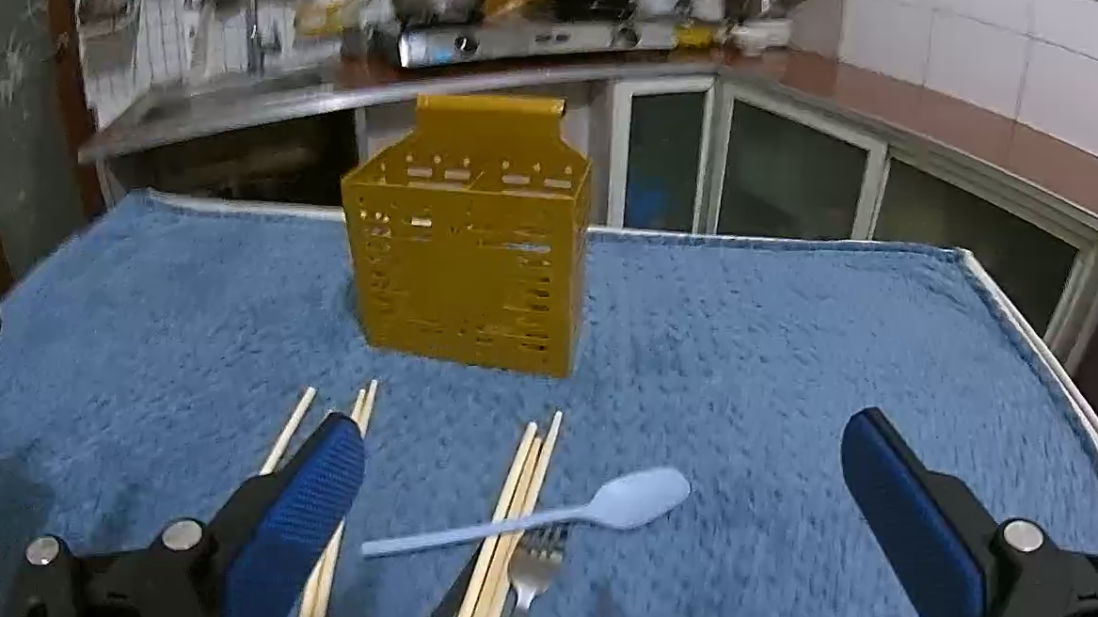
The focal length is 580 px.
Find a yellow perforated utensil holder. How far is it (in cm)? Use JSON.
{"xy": [469, 217], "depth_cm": 35.2}
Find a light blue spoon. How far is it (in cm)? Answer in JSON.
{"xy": [636, 498], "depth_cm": 30.0}
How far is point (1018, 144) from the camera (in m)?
1.01
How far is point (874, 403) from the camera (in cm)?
36.9
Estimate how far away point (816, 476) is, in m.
0.31
